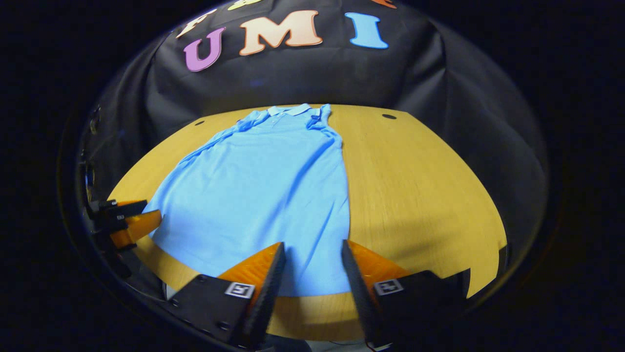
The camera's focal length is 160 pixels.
farther target (the spot at column 313, row 263, the spot at column 423, row 103) = spot at column 423, row 103
the spot at column 367, row 187 camera depth (inches) = 8.4
measured distance the spot at column 264, row 161 to the spot at column 346, row 99 (inches) = 21.7
